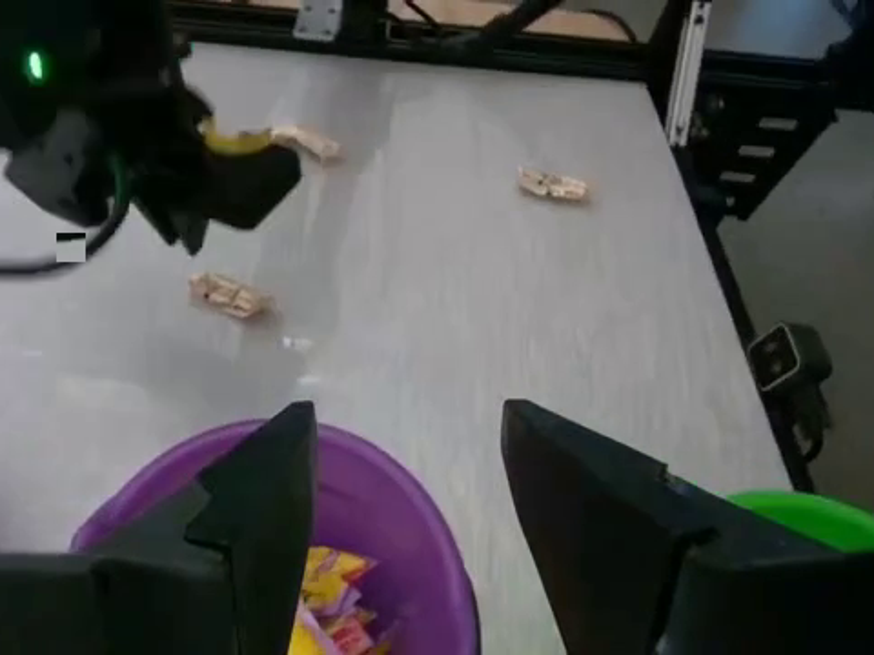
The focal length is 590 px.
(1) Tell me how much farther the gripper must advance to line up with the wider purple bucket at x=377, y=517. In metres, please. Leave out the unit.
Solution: 0.153
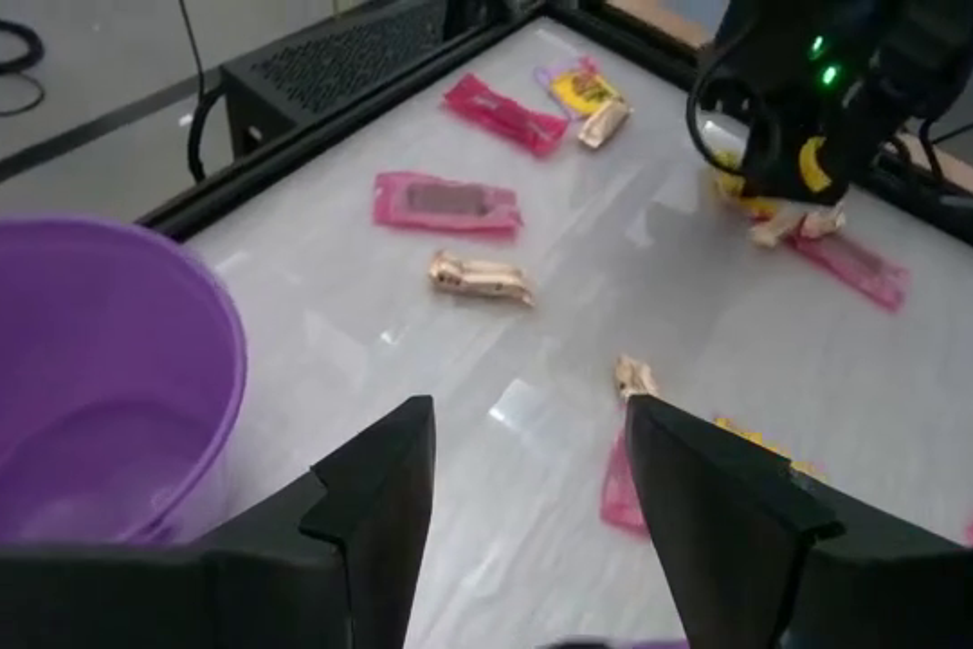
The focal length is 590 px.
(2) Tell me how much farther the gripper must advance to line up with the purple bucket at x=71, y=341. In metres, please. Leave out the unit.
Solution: 0.150
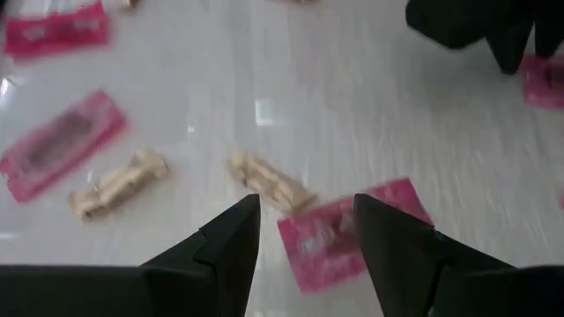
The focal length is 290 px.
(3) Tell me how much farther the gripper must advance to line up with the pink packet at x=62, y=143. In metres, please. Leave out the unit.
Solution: 0.150
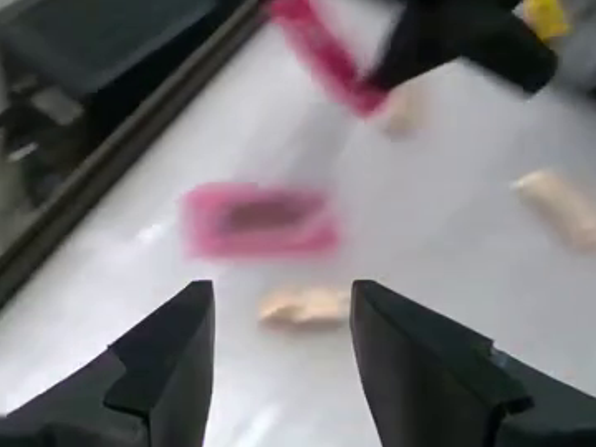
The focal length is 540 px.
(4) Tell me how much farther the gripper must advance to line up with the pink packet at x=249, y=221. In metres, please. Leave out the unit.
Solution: 0.272
